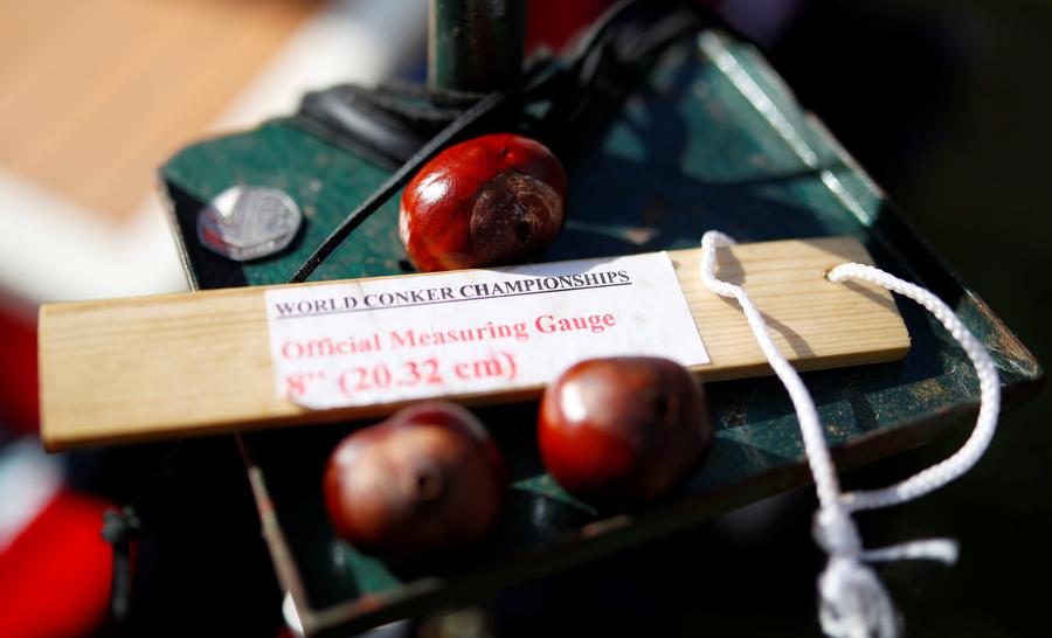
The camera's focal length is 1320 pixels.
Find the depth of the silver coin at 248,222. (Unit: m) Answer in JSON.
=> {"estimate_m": 0.355}
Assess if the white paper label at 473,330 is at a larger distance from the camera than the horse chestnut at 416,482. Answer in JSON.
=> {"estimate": true}
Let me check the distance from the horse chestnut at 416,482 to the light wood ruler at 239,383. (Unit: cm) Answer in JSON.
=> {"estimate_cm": 5.4}
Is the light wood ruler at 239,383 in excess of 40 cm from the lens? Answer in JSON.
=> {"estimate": false}
